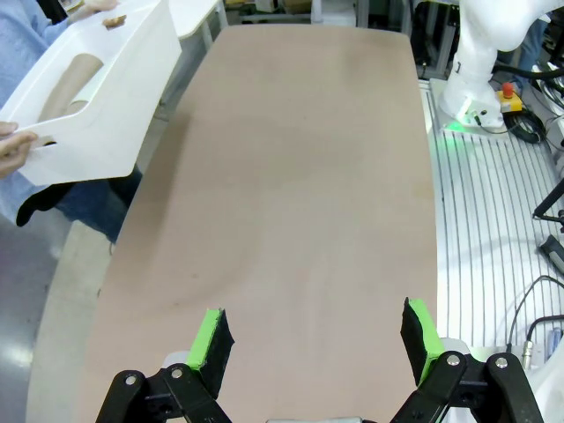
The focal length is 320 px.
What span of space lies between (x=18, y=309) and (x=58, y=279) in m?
0.410

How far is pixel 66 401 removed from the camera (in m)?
1.203

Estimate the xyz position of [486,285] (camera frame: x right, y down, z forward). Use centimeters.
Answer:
(45.6, 15.1, 60.3)

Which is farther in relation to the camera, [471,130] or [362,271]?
[471,130]

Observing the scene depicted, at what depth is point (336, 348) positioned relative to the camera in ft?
1.497

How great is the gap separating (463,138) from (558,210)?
360 millimetres

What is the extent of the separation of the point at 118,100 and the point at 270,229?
33.2 cm

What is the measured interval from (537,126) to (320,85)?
2.486 ft

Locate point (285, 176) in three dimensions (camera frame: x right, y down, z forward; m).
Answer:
(0.004, -0.079, 0.616)

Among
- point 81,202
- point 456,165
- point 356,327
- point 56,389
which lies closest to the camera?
point 356,327

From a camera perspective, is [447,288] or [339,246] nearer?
[339,246]

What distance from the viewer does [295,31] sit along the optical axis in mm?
884

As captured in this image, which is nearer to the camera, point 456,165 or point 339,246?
point 339,246

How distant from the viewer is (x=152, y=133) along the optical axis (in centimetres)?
202.4

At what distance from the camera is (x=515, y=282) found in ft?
1.948

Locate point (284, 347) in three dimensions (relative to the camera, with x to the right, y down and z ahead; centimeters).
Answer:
(0.2, 20.0, 46.5)

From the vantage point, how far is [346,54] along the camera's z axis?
0.801 meters

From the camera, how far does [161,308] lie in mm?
510

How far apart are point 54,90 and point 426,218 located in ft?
2.451

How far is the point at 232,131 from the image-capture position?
689 mm

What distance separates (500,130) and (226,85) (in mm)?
820

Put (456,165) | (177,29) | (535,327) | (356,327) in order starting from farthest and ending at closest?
1. (177,29)
2. (456,165)
3. (535,327)
4. (356,327)

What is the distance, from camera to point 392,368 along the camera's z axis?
431 mm
